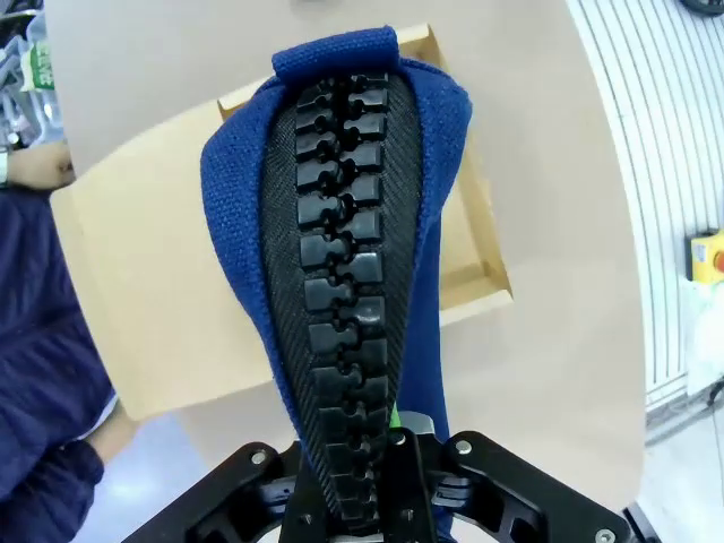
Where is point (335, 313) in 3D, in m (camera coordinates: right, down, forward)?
(-0.005, 0.006, 0.071)

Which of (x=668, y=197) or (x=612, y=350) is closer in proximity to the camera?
(x=612, y=350)

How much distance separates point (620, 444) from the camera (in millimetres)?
465

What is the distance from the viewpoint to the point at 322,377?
0.07m

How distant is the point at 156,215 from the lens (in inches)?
12.71

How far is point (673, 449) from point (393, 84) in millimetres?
2146

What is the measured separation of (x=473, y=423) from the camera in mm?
461

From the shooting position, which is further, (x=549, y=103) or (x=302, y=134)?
(x=549, y=103)

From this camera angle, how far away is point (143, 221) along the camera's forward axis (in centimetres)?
32.4

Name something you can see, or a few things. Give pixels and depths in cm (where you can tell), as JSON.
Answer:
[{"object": "pouch", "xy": [345, 284], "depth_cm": 7.0}, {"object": "watch", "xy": [2, 167]}, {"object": "open box", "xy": [481, 266], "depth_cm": 40.8}]

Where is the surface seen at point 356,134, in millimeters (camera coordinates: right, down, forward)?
(-1, -26, 72)

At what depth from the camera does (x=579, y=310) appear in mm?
423

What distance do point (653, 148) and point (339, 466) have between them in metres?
0.66

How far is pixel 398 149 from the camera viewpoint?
0.238 ft

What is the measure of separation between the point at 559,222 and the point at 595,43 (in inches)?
12.47

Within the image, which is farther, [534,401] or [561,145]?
[534,401]

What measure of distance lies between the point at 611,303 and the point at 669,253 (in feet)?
0.79

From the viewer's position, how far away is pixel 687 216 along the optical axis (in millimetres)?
515
